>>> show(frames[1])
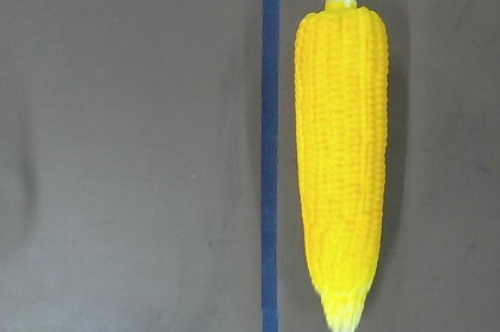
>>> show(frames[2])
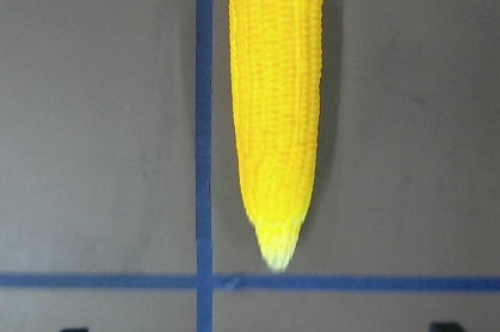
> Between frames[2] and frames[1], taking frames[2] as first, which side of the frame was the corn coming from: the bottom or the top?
the top
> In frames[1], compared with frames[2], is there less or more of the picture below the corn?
less
